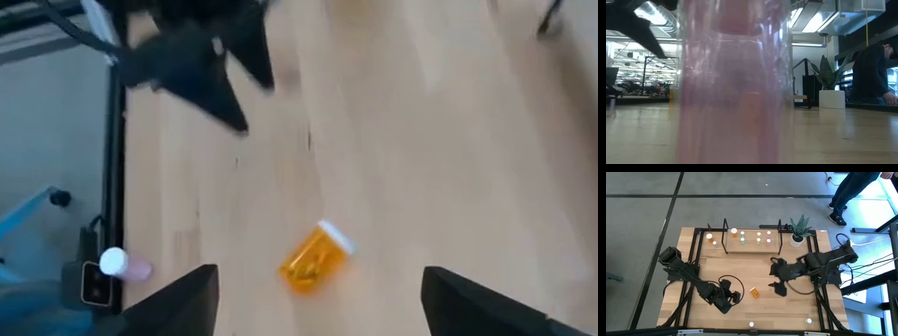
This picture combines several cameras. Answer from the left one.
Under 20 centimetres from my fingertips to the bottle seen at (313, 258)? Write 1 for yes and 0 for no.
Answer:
0
